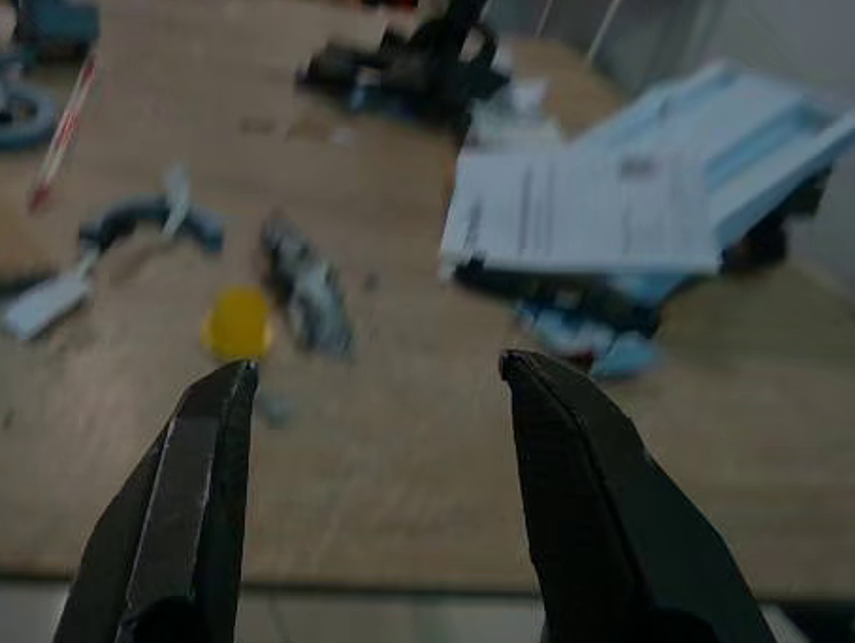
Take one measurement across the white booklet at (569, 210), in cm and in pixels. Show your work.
Actual size ≈ 13.8 cm
Edges: (449, 210), (707, 210)
Size in pixels = 707 - 449 = 258 px
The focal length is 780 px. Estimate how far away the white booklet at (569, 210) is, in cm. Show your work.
Distance from the camera = focal length × actual size / size in pixels = 780 × 13.8 / 258 = 41.7 cm
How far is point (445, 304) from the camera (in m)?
0.385
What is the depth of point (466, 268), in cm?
40.6
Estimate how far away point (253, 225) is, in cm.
40.7
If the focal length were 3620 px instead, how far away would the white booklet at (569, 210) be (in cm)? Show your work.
Distance from the camera = focal length × actual size / size in pixels = 3620 × 13.8 / 258 = 193.6 cm
